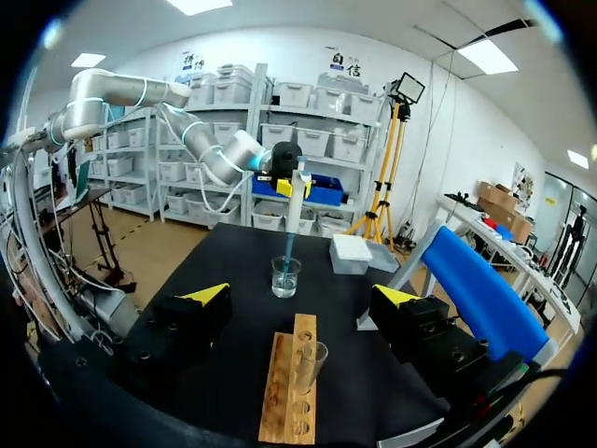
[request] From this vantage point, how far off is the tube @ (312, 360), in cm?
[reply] 13.1
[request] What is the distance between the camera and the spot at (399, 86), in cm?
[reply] 114.7
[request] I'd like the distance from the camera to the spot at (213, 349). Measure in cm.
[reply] 27.7
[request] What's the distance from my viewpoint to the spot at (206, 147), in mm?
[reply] 516
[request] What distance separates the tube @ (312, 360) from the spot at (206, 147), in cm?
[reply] 58.7
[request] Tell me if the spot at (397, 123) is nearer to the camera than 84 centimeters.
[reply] No
